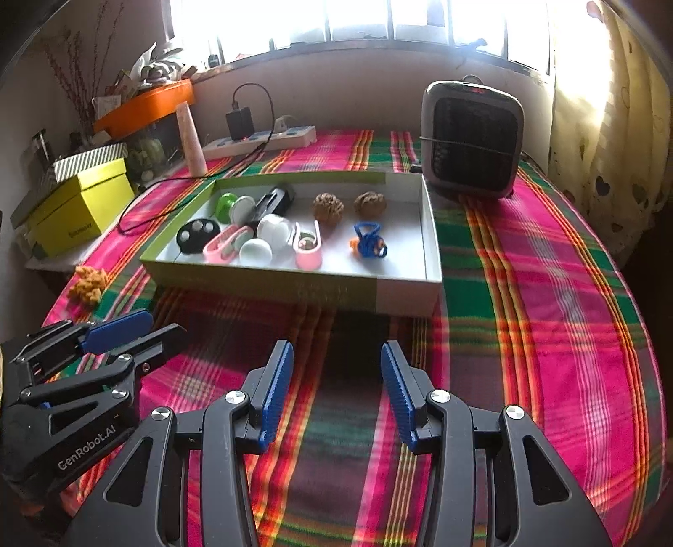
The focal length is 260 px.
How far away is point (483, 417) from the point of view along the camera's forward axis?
68 millimetres

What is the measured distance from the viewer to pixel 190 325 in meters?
0.174

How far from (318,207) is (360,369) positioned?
14.1cm

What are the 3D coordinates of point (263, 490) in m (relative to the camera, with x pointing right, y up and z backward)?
(-0.036, -0.106, -0.097)

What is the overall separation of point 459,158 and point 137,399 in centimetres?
32.3

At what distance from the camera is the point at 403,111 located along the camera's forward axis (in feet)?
1.543

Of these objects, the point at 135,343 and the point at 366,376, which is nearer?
the point at 135,343

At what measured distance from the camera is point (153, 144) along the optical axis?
425mm

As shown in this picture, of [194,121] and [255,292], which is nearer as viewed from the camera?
[255,292]

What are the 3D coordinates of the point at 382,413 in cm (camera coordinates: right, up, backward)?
(2.6, -7.0, -12.4)

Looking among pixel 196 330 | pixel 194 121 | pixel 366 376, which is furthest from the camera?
pixel 194 121

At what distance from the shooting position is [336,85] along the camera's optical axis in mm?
456

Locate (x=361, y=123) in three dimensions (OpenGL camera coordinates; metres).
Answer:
(0.063, 0.363, -0.508)

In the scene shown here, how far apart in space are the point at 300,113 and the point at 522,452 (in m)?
0.657

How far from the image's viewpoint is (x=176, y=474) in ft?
0.163

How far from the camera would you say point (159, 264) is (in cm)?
17.8

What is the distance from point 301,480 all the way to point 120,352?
0.110 m

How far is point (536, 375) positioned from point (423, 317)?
8.9cm

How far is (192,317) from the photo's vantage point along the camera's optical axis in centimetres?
17.9

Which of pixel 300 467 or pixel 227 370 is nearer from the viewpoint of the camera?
pixel 300 467

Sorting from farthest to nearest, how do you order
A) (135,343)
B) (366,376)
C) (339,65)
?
(339,65) > (366,376) > (135,343)

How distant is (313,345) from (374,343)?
0.123ft

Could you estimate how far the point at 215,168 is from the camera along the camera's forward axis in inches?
16.29
